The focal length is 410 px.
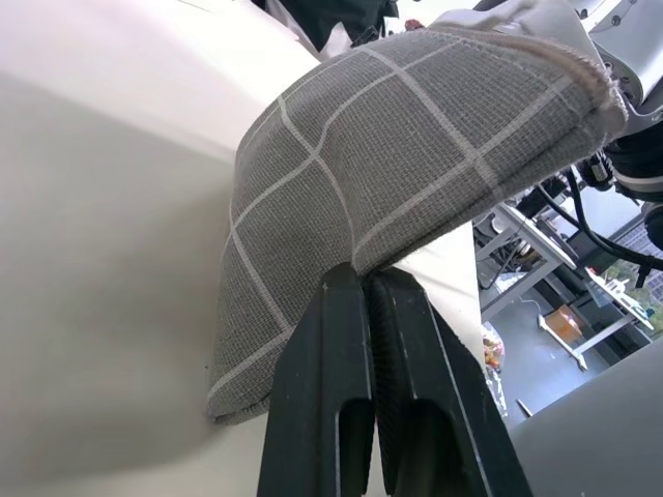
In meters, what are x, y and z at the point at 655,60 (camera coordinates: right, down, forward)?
(0.158, -0.093, 0.197)

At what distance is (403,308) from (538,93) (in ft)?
0.165

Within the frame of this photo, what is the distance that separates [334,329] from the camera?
0.067m

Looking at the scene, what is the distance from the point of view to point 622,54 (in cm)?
19.8

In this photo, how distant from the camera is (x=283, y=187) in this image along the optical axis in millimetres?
129

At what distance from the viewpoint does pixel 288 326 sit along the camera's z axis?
0.106 meters

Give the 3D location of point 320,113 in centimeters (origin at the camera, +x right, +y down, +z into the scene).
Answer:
(-0.3, -4.3, 12.8)

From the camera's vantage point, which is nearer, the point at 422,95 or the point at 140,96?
the point at 422,95

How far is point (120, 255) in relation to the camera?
12.9 cm

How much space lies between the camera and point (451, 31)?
11.4 cm

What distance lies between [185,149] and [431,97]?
143 millimetres

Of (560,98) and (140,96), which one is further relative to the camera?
(140,96)

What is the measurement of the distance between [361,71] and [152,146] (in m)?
0.112

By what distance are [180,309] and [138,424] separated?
0.118 ft

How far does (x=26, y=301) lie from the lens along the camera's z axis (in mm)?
102

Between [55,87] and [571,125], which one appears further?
[55,87]

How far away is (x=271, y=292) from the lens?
0.114 meters

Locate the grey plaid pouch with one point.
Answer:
[395, 176]
